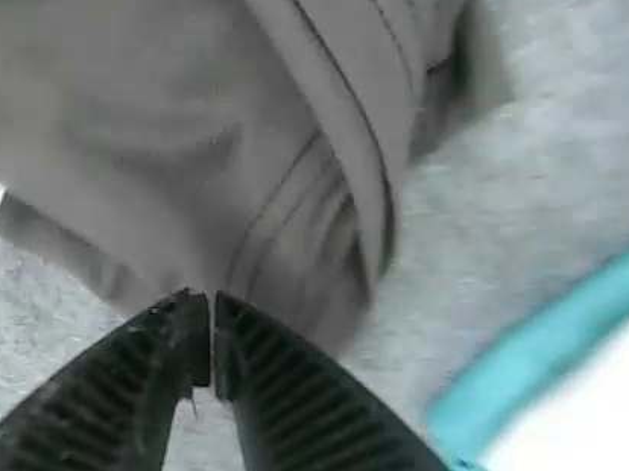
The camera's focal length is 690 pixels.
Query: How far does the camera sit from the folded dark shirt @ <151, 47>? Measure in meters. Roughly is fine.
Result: 0.16 meters.
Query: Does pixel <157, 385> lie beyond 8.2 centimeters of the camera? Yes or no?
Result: Yes.
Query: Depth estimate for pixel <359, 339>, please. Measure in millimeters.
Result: 207 millimeters.
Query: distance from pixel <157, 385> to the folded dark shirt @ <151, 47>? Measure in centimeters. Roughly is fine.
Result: 9 centimeters.
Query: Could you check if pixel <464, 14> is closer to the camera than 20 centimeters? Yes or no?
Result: Yes.
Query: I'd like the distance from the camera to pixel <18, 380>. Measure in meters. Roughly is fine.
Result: 0.21 meters.
